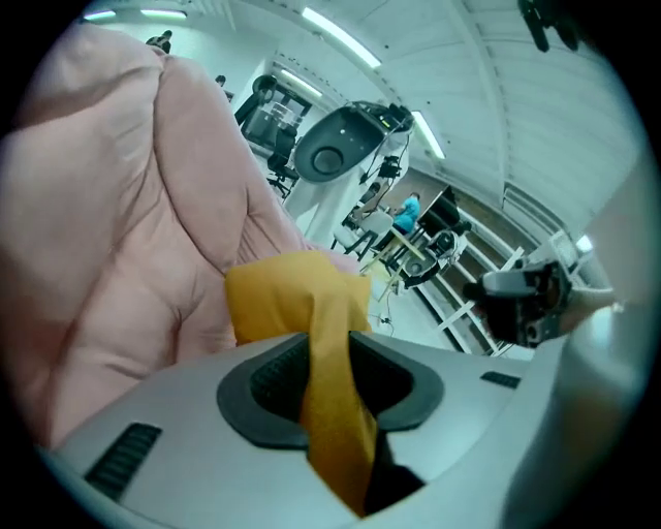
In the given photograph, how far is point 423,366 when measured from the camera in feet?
0.190

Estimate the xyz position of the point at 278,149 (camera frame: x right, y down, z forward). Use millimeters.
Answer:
(-881, -1911, 2328)

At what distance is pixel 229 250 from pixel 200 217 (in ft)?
0.294

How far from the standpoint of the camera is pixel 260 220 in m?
0.313

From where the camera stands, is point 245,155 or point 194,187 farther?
point 245,155

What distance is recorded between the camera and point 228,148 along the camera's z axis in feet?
0.684

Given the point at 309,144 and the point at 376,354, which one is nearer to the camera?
the point at 376,354

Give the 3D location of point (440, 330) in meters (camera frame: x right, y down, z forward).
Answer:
(2.209, 1.421, 2.536)

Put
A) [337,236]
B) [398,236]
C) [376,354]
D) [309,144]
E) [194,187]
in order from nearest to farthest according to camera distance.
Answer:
[376,354] < [194,187] < [309,144] < [337,236] < [398,236]

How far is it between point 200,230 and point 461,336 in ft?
12.722

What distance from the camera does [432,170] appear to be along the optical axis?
12.195ft

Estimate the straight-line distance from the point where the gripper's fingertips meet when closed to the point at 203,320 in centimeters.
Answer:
24.8

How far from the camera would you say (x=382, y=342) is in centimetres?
8.9

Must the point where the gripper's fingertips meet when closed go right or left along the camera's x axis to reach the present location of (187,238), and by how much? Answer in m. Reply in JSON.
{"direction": "left", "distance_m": 0.241}

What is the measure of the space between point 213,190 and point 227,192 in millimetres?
27

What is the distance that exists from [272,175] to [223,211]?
293.4 cm

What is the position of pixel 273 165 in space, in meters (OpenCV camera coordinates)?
(-0.941, -1.571, 2.331)

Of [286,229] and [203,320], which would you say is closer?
[203,320]

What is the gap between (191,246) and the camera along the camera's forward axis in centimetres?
21.2

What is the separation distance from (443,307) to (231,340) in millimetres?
3711

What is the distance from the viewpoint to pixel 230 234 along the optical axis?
27.2 centimetres

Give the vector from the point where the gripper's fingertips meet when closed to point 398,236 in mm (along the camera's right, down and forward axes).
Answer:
(650, -266, 1288)

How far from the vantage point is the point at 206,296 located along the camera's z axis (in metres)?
0.232

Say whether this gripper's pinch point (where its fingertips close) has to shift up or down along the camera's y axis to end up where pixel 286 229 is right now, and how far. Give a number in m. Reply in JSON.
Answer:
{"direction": "up", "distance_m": 0.122}

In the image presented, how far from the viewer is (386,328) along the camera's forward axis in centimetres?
142.7

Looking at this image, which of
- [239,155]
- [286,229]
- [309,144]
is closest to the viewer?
[239,155]

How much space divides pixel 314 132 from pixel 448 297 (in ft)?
11.893
